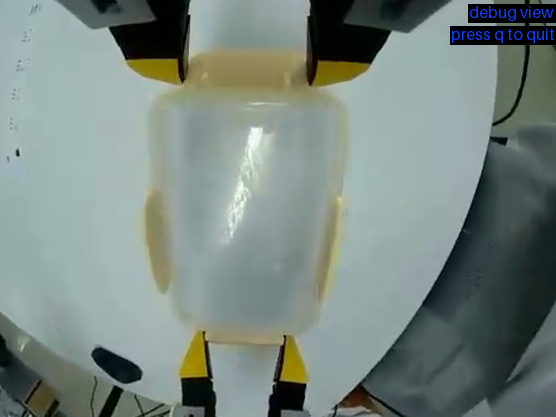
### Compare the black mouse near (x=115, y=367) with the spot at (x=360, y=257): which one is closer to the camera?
The spot at (x=360, y=257)

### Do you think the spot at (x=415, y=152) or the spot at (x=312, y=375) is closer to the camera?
The spot at (x=415, y=152)

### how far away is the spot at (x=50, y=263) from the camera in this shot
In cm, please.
25.8cm

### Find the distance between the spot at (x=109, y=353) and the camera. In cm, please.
31.8cm

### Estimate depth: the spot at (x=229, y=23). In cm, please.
17.6cm

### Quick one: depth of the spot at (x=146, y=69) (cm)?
7.8cm

